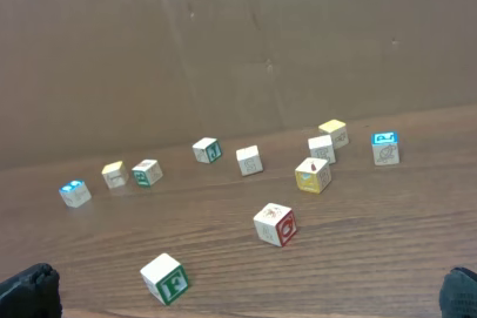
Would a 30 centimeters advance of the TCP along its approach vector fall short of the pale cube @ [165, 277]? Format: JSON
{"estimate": false}

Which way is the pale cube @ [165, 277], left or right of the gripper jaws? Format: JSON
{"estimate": "left"}

